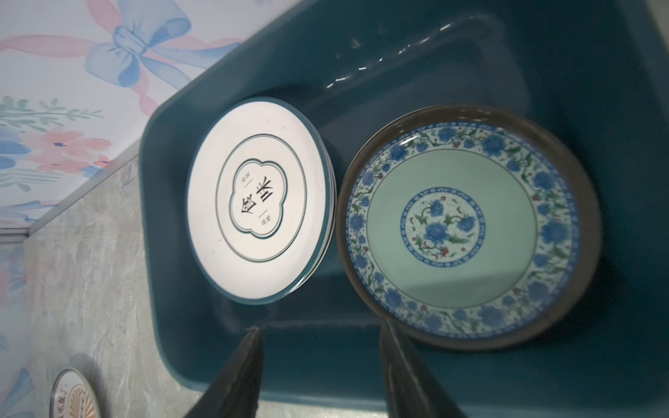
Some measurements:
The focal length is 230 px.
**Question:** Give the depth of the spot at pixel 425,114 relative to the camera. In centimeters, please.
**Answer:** 16.8 centimeters.

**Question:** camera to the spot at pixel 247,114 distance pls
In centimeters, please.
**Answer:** 22.6 centimeters.

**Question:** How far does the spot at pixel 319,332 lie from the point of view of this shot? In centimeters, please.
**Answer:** 22.0 centimeters.

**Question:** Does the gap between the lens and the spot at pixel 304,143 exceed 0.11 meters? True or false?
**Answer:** True.

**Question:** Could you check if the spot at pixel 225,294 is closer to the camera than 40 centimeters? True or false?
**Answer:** True.

